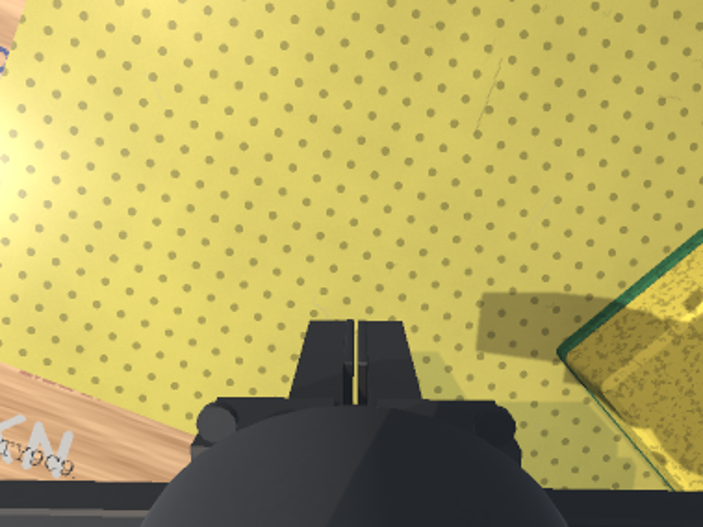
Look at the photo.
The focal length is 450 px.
How far back from the lens is point (175,255)?
A: 16.0 centimetres B: 7.9 centimetres
A: 16.0 centimetres
Work out how far point (540,221) is from the camera's viewpoint.
A: 33.8 centimetres B: 16.2 centimetres
B: 16.2 centimetres
What's the distance between point (540,221) and point (295,212)?
A: 8.8 centimetres B: 4.8 centimetres C: 16.2 centimetres
A: 8.8 centimetres
is the camera less than 6 centimetres away from point (30,6)
A: No B: Yes
A: No
What's the camera's distance to point (562,305)?
A: 16.9 centimetres B: 33.8 centimetres C: 8.4 centimetres D: 67.8 centimetres
A: 16.9 centimetres
Camera distance of point (642,377)?
A: 14.0 centimetres B: 6.7 centimetres
A: 14.0 centimetres
Camera distance of point (295,212)?
A: 30.1 centimetres B: 15.8 centimetres
B: 15.8 centimetres
